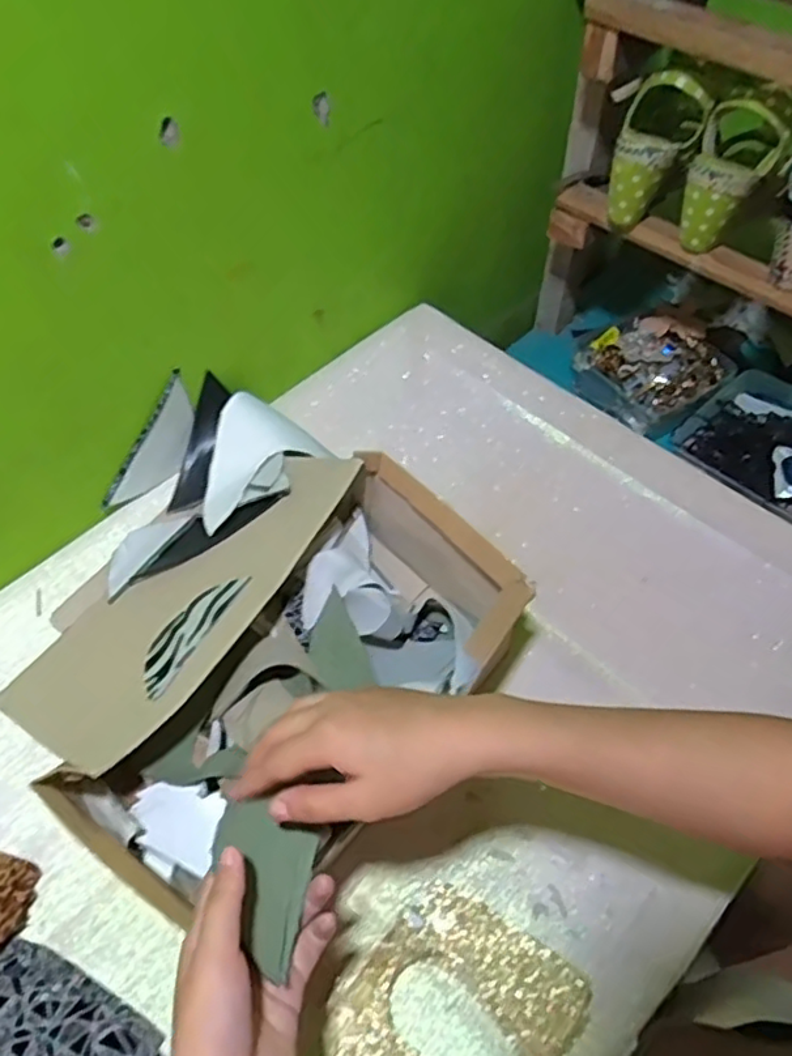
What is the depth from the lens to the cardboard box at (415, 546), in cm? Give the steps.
Edge pixels: (470, 523), (120, 879)
Physical size parallel to the image plane ≈ 37.4 cm
Apparent size = √((470 − 120)² + (879 − 523)²) = 499 px
Focal length ≈ 740 px
Distance = focal length × physical size ÷ apparent size = 740 × 37.4 ÷ 499 = 55.5 cm
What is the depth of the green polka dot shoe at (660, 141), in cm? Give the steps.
Edge pixels: (688, 71), (613, 230)
Physical size parallel to the image plane ≈ 18.0 cm
Apparent size = √((688 − 613)² + (230 − 71)²) = 176 px
Distance = focal length × physical size ÷ apparent size = 740 × 18.0 ÷ 176 = 75.7 cm
